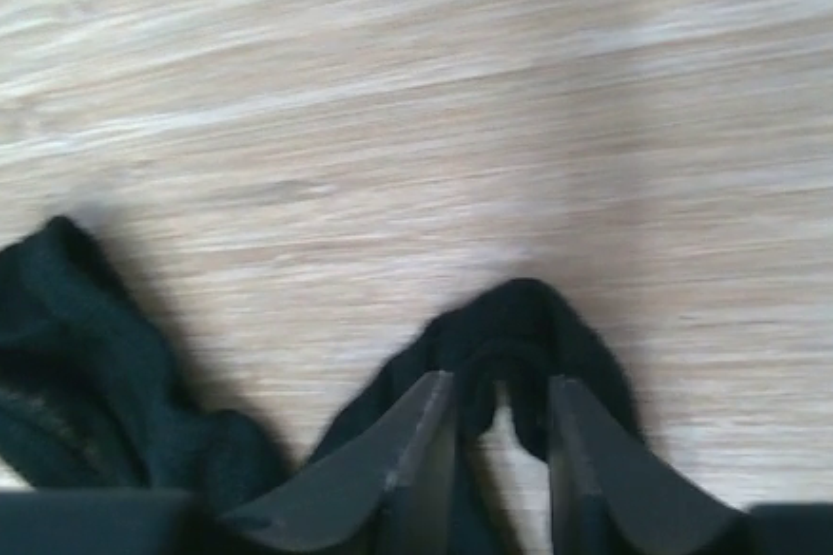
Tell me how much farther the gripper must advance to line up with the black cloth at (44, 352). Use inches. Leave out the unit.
1.5
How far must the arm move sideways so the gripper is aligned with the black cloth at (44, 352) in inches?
left 5.0
